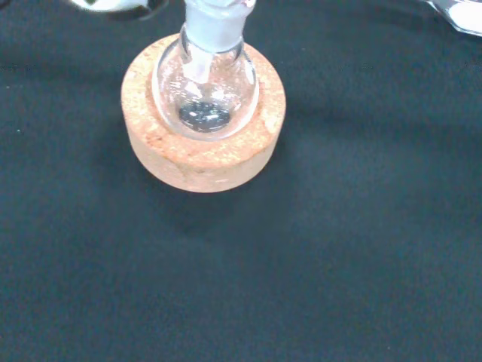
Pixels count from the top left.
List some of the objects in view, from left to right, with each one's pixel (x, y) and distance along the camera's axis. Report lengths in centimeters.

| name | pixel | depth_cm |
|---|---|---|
| round cork ring stand | [181, 162] | 20.4 |
| clear glass object | [205, 84] | 20.0 |

